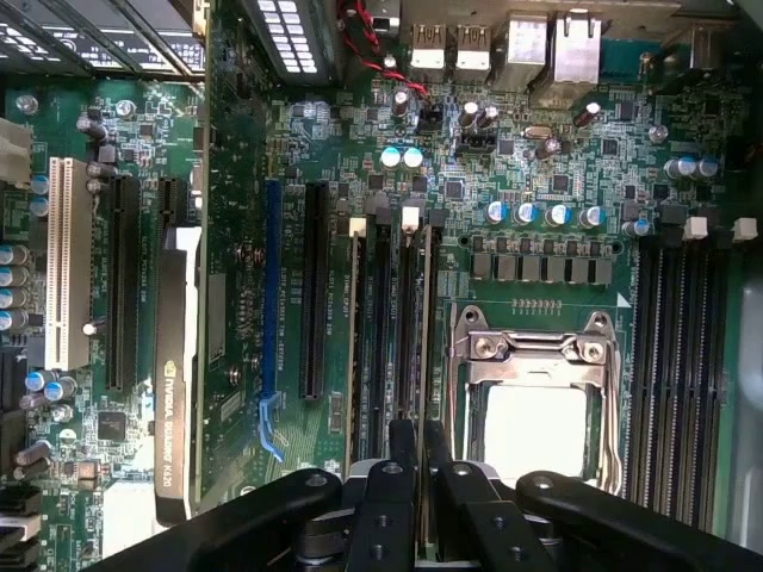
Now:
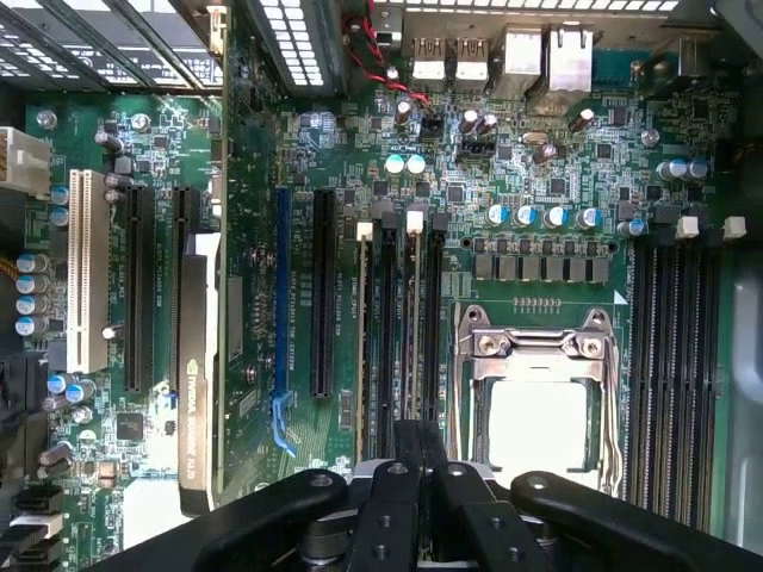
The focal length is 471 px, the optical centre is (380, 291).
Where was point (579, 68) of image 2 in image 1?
[586, 59]
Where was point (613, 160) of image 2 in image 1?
[619, 157]
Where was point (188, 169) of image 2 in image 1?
[175, 159]
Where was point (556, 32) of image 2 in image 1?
[562, 20]
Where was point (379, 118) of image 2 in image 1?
[376, 109]
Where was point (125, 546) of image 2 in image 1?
[106, 549]
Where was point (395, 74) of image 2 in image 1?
[392, 62]
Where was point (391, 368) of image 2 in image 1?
[384, 370]
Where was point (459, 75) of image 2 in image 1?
[460, 65]
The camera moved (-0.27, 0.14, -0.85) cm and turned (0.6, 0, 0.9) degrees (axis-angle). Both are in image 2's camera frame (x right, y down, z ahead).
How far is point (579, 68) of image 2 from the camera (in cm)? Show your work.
Match in image 1: (586, 59)
Lens distortion: small
Corrected for the turn = (586, 59) rotated by (-0.6, 0, -0.9) degrees = (581, 62)
Parallax in y = 62 − 68 = -6 px, too small to triangulate
Depth by eye ≈ 18.0 cm
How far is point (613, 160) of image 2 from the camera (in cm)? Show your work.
Match in image 1: (619, 157)
Lens distortion: small
Corrected for the turn = (619, 157) rotated by (-0.6, 0, -0.9) degrees = (616, 159)
Parallax in x = 616 − 613 = 3 px, too small to triangulate
Depth by eye ≈ 21.0 cm
